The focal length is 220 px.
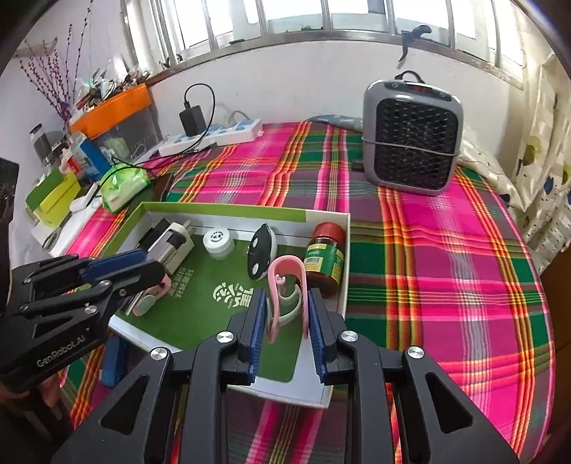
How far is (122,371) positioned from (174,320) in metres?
0.077

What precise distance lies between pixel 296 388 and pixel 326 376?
0.251 feet

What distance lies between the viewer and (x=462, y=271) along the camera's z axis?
0.156 metres

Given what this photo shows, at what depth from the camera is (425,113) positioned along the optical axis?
0.525ft

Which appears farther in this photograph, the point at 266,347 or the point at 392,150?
the point at 392,150

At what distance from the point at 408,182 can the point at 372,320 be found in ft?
0.544

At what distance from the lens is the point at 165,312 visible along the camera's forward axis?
0.170 meters

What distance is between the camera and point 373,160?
8.76 inches

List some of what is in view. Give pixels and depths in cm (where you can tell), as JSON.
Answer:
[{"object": "white round cap", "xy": [218, 243], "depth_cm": 19.1}, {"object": "silver lighter", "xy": [171, 246], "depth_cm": 15.0}, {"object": "red-lidded brown jar", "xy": [326, 258], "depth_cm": 15.4}, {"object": "pink plastic clip", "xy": [286, 285]}, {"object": "black disc", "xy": [262, 255], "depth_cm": 16.9}, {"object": "grey heater", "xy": [410, 139], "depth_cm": 18.6}]

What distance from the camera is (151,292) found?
0.168 metres

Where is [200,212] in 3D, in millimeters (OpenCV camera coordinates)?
(-87, -28, 216)

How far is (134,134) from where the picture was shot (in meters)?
0.474

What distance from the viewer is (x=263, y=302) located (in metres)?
0.106

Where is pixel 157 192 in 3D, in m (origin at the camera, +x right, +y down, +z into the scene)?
(-0.206, -0.075, 0.309)

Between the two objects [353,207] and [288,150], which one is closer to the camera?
[353,207]

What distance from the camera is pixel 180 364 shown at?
65mm

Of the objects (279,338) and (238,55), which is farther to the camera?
(238,55)

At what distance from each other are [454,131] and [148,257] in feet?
1.022
